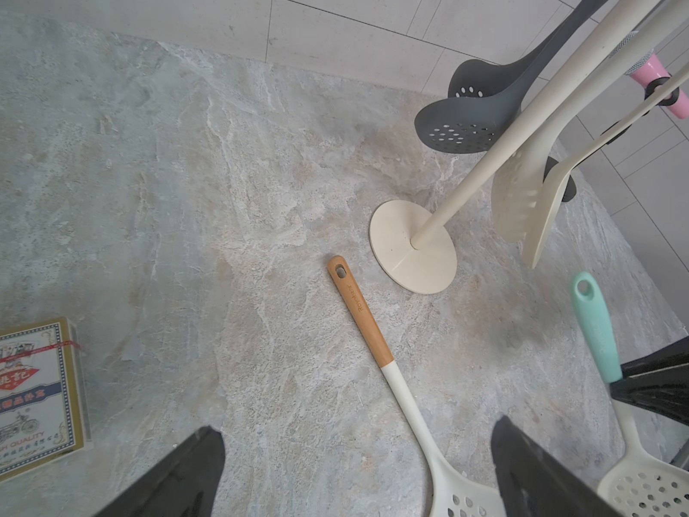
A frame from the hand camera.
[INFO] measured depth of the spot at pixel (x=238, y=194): 33.6 cm.
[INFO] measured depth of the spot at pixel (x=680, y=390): 21.1 cm.
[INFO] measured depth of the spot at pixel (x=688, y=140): 58.8 cm.
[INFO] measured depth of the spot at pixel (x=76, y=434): 19.2 cm.
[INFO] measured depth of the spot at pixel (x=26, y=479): 18.7 cm.
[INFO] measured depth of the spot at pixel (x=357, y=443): 26.0 cm.
